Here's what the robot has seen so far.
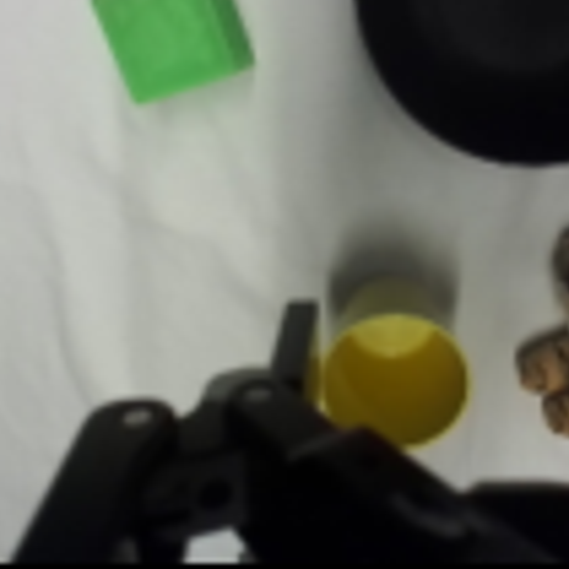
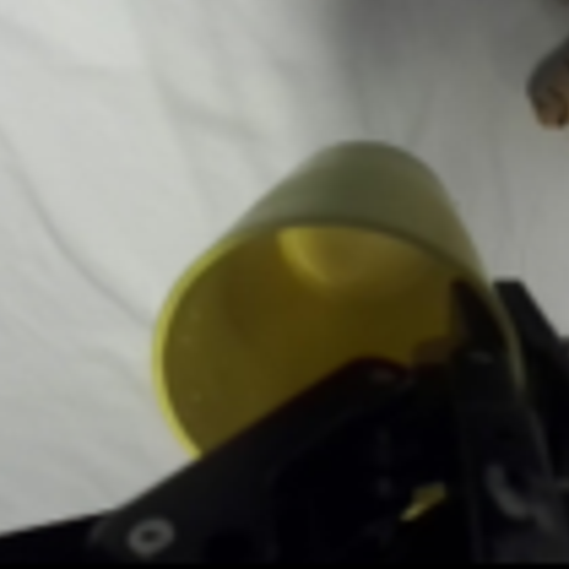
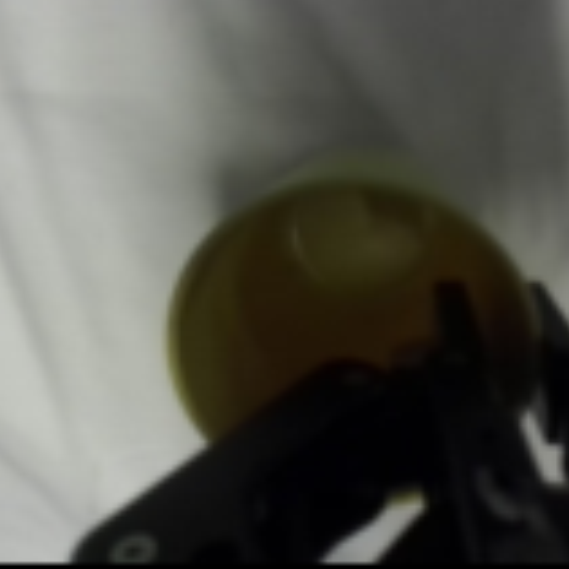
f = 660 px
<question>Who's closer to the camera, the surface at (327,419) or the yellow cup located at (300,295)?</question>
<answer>surface at (327,419)</answer>
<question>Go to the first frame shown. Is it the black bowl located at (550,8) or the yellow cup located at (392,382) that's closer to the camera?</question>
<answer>black bowl</answer>
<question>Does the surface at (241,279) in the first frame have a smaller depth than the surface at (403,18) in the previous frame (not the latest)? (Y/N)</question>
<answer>N</answer>
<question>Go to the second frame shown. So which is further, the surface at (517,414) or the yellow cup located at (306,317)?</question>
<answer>yellow cup located at (306,317)</answer>
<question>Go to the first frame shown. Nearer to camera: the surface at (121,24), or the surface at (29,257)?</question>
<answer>surface at (121,24)</answer>
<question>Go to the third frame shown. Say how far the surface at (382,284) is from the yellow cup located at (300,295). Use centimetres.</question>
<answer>2.5</answer>
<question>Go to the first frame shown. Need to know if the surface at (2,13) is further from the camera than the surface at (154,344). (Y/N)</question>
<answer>N</answer>
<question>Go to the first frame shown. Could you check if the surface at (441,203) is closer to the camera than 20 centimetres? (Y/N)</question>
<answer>N</answer>
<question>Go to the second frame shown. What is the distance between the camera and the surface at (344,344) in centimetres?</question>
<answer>20.2</answer>
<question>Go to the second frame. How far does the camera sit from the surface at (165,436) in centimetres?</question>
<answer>49.4</answer>
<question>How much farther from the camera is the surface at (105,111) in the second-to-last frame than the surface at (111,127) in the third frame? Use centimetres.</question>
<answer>16.6</answer>
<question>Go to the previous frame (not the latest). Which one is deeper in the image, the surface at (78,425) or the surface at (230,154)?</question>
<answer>surface at (78,425)</answer>
